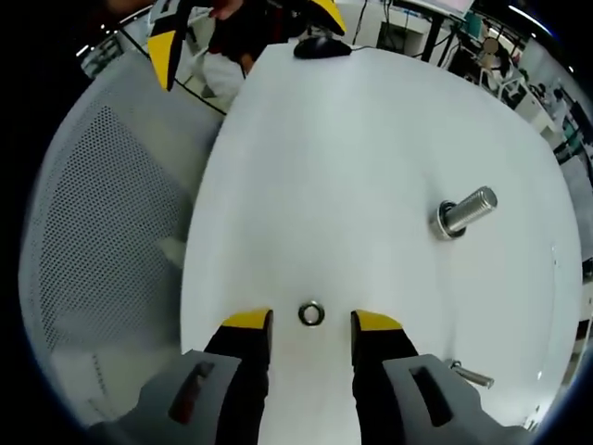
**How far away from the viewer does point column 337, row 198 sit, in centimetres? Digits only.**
15.5

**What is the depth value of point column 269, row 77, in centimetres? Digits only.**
22.1

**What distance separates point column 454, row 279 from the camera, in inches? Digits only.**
5.1

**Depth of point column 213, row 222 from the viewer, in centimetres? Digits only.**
15.2

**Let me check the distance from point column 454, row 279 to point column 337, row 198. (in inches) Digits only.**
5.0

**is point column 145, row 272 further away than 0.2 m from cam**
Nope

